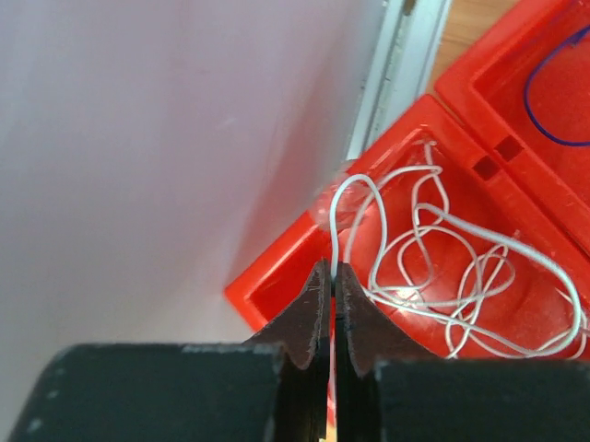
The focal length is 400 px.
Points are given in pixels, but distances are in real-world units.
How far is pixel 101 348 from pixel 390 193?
0.18m

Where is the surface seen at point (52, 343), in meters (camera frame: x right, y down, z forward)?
(-0.060, 0.030, 0.104)

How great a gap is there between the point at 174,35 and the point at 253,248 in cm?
10.6

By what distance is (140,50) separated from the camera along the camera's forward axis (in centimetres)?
9.9

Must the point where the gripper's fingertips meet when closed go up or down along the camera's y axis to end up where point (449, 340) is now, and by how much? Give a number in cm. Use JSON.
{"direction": "down", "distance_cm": 4.5}

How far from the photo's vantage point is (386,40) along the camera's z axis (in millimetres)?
263

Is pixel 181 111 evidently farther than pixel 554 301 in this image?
No

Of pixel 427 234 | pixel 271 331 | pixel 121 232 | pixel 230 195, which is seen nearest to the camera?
pixel 271 331

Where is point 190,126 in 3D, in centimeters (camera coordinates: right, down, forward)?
(-3.1, -2.8, 12.4)

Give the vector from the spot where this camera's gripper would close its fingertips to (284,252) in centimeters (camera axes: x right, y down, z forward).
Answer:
(-1.9, -0.6, 1.8)

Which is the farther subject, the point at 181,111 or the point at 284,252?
the point at 284,252

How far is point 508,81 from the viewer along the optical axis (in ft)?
0.62

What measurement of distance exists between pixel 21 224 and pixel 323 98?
158mm

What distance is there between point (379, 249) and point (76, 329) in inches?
5.62

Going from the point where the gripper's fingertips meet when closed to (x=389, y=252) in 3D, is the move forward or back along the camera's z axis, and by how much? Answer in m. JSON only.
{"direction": "forward", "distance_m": 0.064}

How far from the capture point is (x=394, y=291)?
0.21 m

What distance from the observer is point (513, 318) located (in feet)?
0.65

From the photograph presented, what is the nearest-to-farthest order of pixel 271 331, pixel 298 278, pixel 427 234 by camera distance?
pixel 271 331
pixel 298 278
pixel 427 234

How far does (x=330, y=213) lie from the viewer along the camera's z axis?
0.507 ft

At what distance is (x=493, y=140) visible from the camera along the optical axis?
130 millimetres

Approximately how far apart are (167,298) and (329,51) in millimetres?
141

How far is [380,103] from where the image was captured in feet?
0.89

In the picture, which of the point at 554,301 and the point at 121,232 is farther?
the point at 554,301

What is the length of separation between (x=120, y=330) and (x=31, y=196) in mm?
53

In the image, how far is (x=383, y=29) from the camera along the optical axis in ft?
0.86

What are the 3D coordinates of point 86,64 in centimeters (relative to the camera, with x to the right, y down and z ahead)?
(-4.3, -3.3, 8.8)

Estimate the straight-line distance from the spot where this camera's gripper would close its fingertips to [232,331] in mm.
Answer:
74
